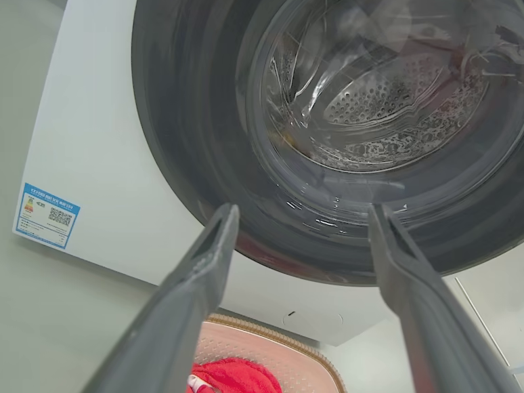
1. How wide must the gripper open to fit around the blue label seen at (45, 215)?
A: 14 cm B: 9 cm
B
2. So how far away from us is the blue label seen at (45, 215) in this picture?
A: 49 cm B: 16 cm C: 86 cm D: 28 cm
A
